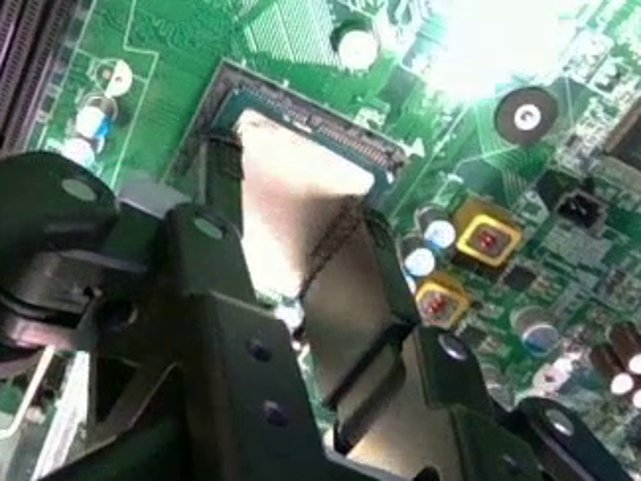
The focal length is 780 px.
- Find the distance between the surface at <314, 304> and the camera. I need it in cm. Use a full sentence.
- In this image, the depth of the surface at <314, 304> is roughly 15.6 cm.
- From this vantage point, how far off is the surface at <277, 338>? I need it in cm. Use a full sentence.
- The surface at <277, 338> sits 9.4 cm from the camera.
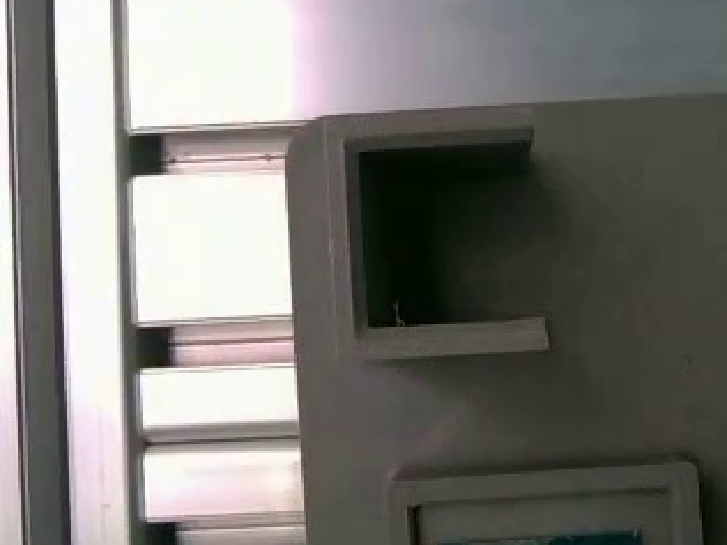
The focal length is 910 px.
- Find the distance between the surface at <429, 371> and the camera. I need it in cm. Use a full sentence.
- In this image, the depth of the surface at <429, 371> is roughly 18.0 cm.
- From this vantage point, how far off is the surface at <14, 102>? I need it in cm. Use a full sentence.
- The surface at <14, 102> sits 20.1 cm from the camera.
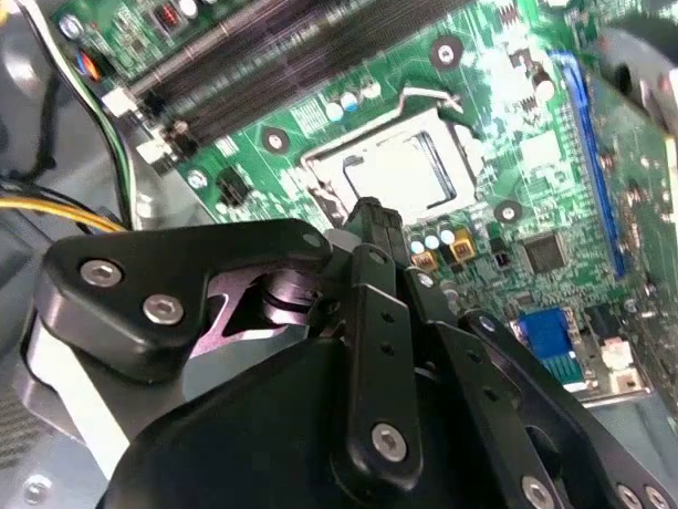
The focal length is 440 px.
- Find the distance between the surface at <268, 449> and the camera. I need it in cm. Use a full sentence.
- In this image, the depth of the surface at <268, 449> is roughly 6.2 cm.
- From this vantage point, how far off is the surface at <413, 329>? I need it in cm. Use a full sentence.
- The surface at <413, 329> sits 10.8 cm from the camera.
